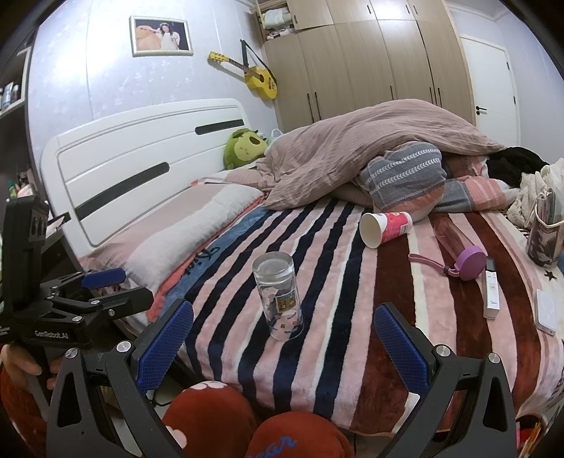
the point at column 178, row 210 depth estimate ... 75.4 cm
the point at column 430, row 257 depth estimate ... 38.6 cm
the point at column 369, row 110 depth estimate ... 66.5 cm
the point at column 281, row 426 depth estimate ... 22.3 cm
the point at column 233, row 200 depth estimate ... 78.8 cm
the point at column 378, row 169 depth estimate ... 55.9 cm
